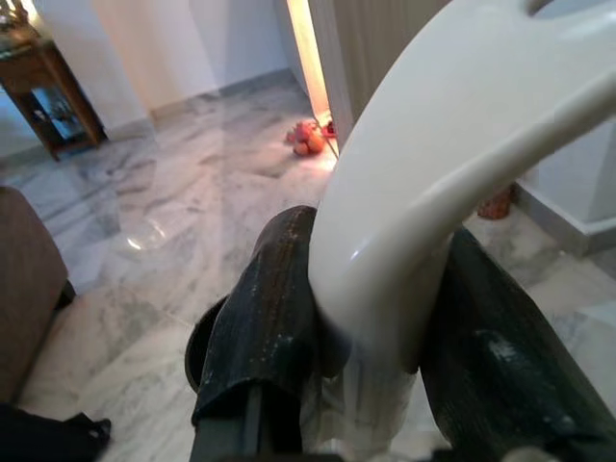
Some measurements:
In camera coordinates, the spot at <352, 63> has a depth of 1050 mm.
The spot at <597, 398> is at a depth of 72 mm.
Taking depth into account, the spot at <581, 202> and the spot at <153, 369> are 1185 mm apart.
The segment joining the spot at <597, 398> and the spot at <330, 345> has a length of 52 mm.
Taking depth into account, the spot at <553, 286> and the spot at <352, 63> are 768 mm apart.
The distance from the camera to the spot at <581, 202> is 943 mm.
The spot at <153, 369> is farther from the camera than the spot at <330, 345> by 1002 mm.
